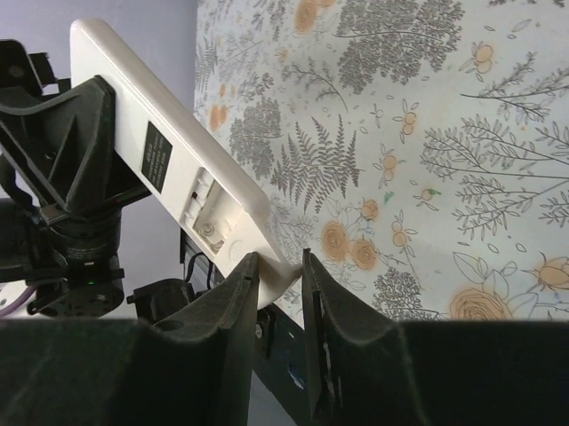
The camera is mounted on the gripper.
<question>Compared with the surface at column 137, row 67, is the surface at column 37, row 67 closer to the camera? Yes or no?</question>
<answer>No.</answer>
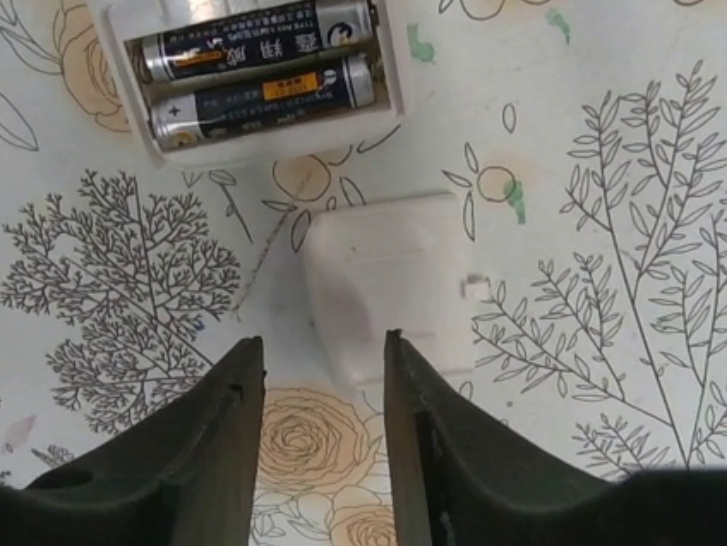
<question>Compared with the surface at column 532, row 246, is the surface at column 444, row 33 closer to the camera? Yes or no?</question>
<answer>Yes.</answer>
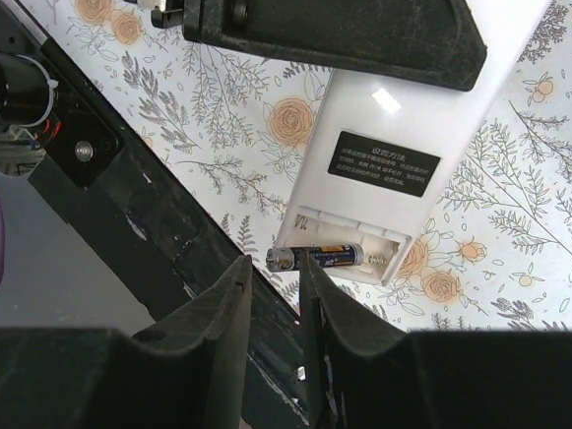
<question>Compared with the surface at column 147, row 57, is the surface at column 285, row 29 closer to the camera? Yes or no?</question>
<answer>Yes.</answer>
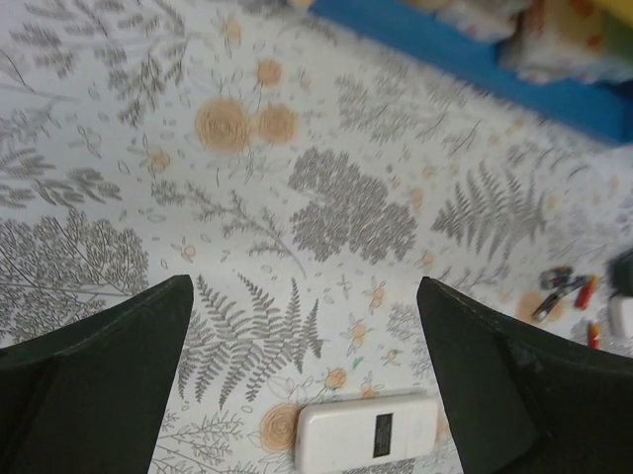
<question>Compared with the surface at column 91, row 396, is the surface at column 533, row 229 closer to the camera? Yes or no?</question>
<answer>No.</answer>
